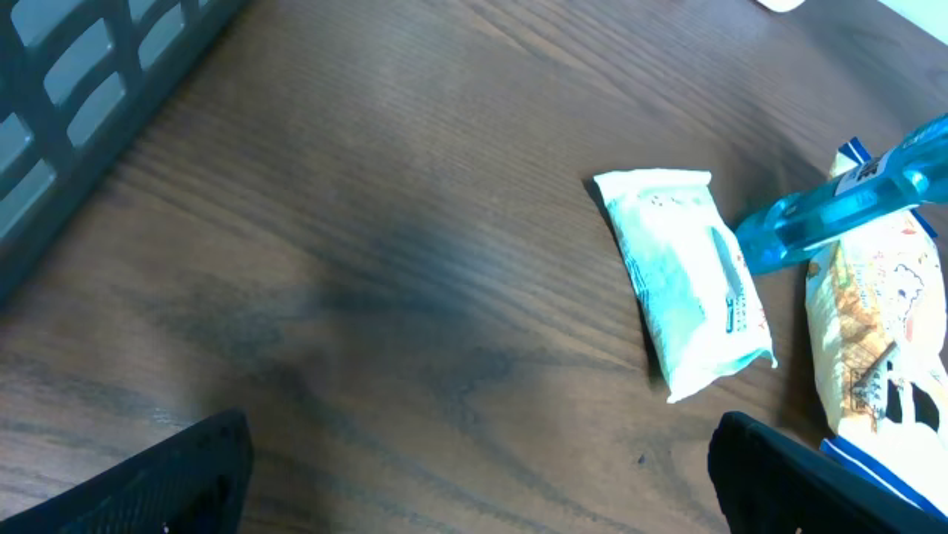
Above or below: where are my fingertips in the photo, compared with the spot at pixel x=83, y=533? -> The fingertips appear above the spot at pixel x=83, y=533 in the photo.
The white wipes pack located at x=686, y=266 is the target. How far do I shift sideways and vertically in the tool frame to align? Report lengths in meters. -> Move the gripper 0.104 m right and 0.031 m down.
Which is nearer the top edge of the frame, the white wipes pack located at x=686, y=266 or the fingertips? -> The white wipes pack located at x=686, y=266 is closer to the top edge than the fingertips.
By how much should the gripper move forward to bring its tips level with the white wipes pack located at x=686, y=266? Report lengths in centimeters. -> Something like 14.3 cm.
